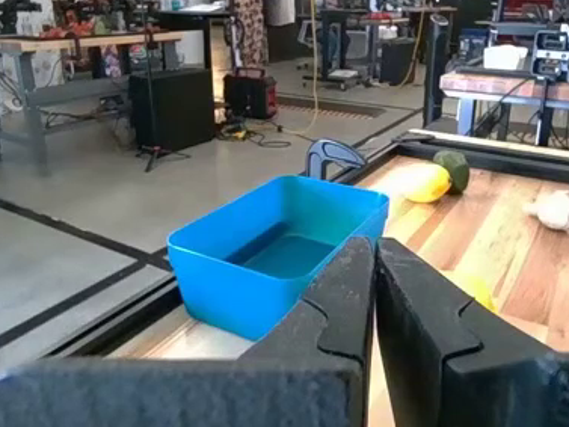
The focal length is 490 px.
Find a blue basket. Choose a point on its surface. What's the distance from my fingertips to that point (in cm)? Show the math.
Where the fingertips would meet: at (377, 263), depth ≈ 11.0 cm
Blue basket: at (249, 254), depth ≈ 47.9 cm
Forward = object depth − fingertip depth = 47.9 − 11.0 = 36.9 cm
Right of the fingertips ≈ -9.1 cm
Down from the fingertips ≈ 5.6 cm
Distance = √(forward² + right² + down²) = √(36.9² + (-9.1)² + 5.6²) = 38.4 cm
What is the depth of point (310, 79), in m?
5.872
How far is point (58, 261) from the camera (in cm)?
214.2
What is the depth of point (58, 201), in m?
2.791
